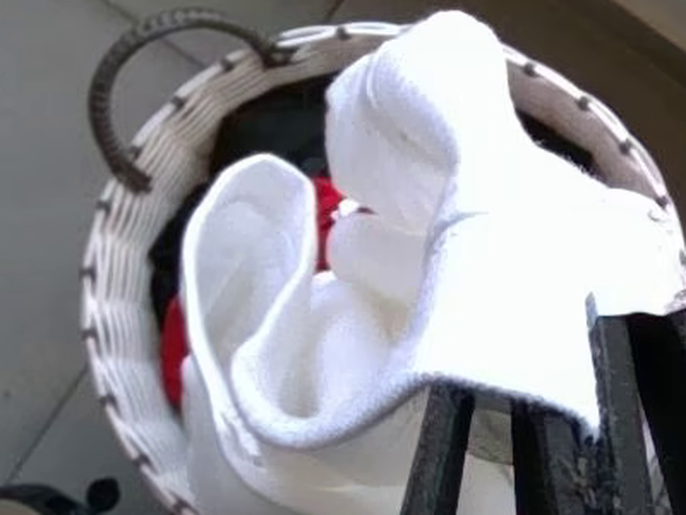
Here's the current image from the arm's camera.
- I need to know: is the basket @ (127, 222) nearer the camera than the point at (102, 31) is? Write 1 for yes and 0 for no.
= 1
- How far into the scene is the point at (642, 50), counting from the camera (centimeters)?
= 97.9
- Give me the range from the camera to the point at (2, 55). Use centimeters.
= 100.1
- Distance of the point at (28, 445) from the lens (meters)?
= 1.004
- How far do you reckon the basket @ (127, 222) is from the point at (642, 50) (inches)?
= 20.3
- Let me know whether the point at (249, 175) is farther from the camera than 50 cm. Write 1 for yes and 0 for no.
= 1
